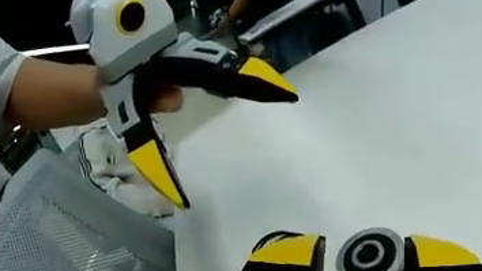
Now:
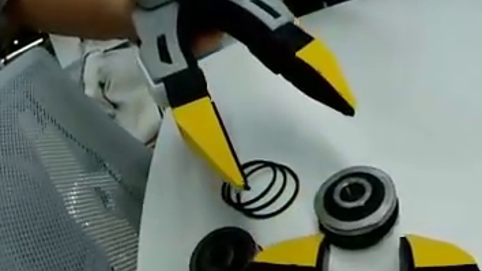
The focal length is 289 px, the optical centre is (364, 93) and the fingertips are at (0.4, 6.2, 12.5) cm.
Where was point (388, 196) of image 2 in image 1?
[399, 251]
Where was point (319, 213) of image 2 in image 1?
out of view
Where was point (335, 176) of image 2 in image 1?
[351, 240]
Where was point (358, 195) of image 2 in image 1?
[373, 256]
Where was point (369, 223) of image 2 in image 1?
out of view
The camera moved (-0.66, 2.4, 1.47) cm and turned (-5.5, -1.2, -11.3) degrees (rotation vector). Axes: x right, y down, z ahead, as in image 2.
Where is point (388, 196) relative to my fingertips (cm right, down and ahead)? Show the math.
Match in image 1: (399, 251)
Lens distortion: too large to triangulate
Depth by eye ≈ 13.2 cm
Right of the camera ≈ 1.2 cm
Down from the camera ≈ 5.0 cm
Offset = (right, down, depth) − fingertips = (1.2, 5.0, 13.2) − (0.4, 6.2, 12.5) = (0.8, -1.2, 0.7) cm
Is that point where the fingertips would close? maybe
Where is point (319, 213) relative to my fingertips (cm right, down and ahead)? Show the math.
Match in image 1: out of view, so can't triangulate
Depth by eye ≈ 13.3 cm
Right of the camera ≈ -2.2 cm
Down from the camera ≈ 5.9 cm
Offset = (right, down, depth) − fingertips = (-2.2, 5.9, 13.3) − (0.4, 6.2, 12.5) = (-2.6, -0.3, 0.8) cm
Is that point where the fingertips would close? maybe
